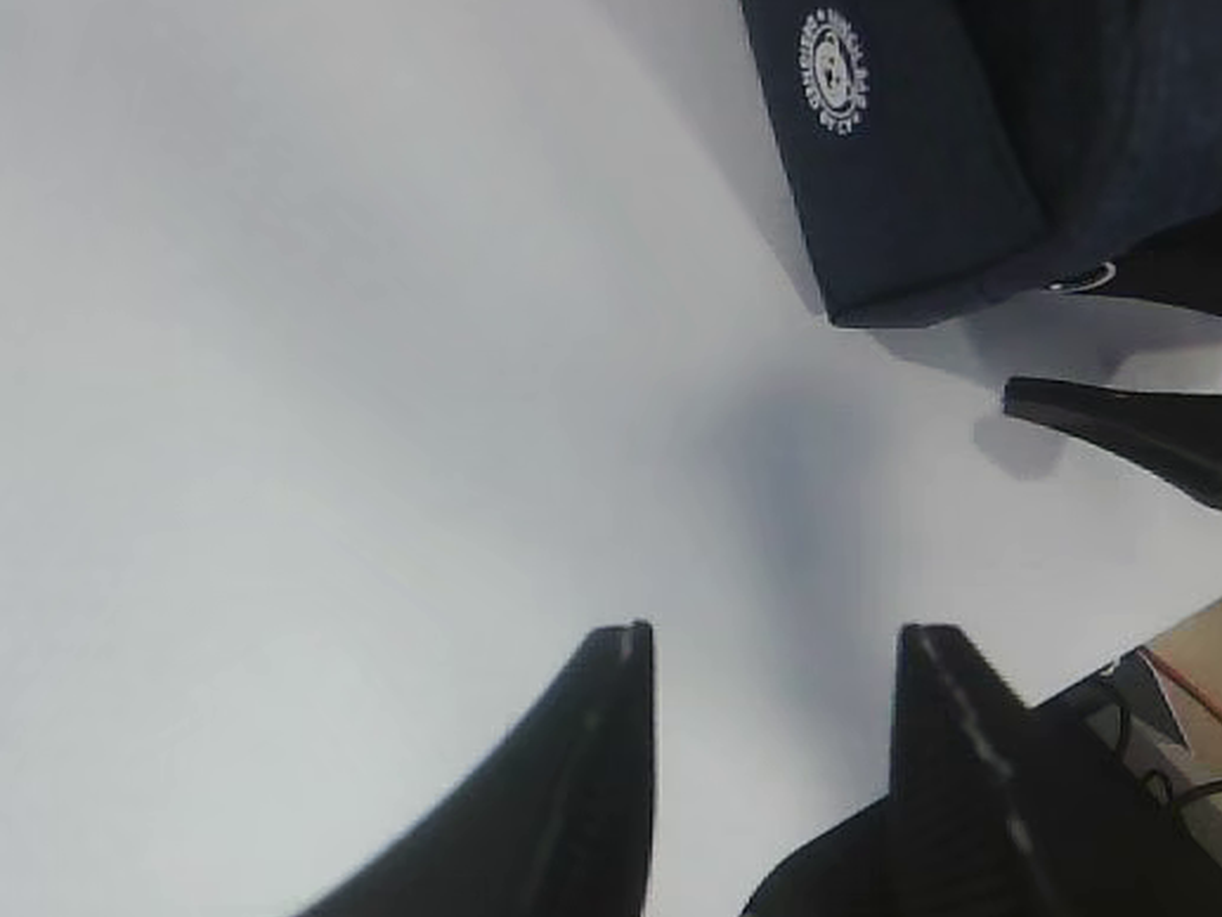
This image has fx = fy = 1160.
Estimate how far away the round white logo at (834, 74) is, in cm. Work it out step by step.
Actual size ≈ 3.4 cm
Edges: (821, 9), (846, 134)
Size in pixels = √((846 − 821)² + (134 − 9)²) = 127 px
Distance from the camera = focal length × actual size ÷ size in pixels = 1160 × 3.4 ÷ 127 = 31.1 cm
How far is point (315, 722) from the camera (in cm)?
34.4
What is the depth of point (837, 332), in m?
0.383
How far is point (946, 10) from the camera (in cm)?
26.6
